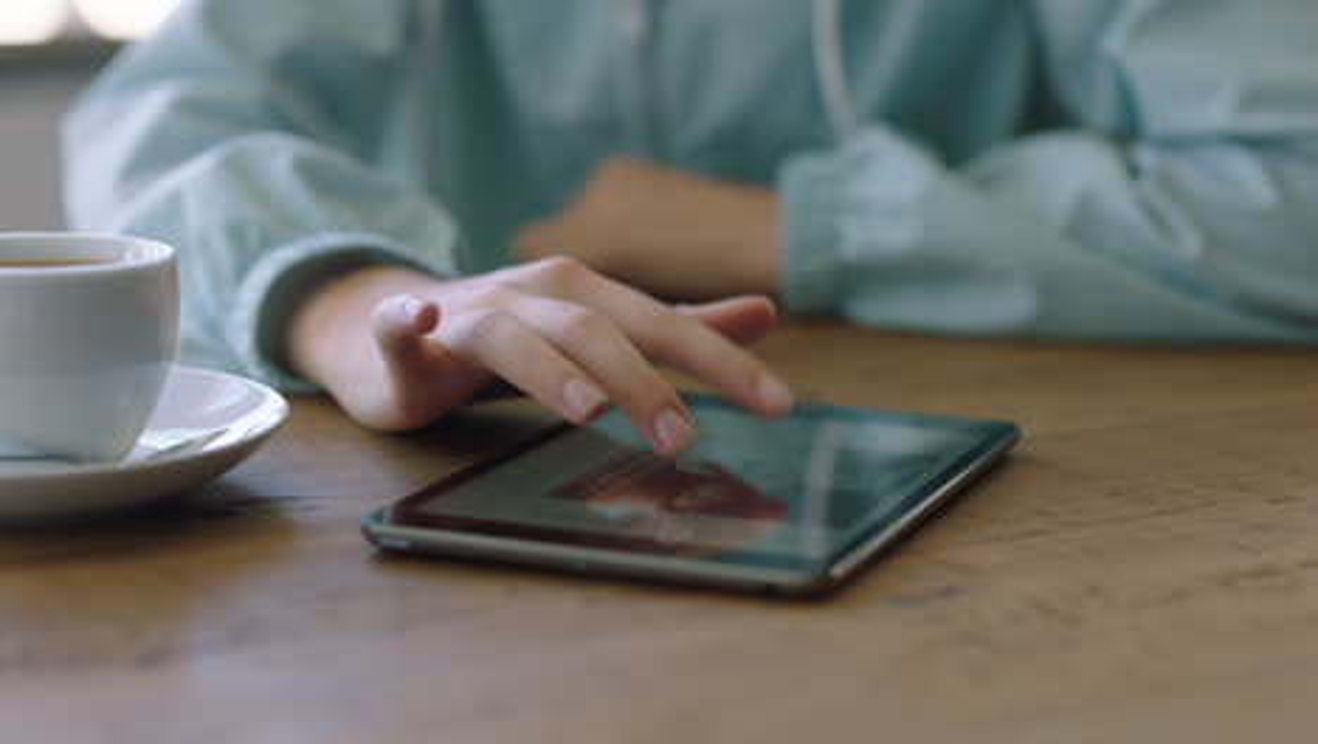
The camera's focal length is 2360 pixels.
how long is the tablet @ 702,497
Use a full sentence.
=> Lengthwise, the tablet @ 702,497 comes in at around 8.1 inches.
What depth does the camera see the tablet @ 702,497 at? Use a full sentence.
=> From the lens, the tablet @ 702,497 is about 28.9 inches away.
